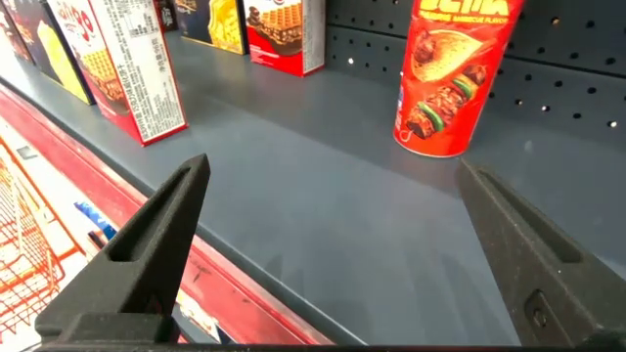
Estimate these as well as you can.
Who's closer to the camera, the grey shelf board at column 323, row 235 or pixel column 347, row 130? the grey shelf board at column 323, row 235
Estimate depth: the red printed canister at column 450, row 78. 26.0 cm
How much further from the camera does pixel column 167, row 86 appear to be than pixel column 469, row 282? 9.2 cm
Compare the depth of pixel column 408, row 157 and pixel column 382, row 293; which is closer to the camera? pixel column 382, row 293
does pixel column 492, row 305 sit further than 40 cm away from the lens nope
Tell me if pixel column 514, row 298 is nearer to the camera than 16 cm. yep
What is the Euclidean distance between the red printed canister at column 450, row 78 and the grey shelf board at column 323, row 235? 16.3 cm
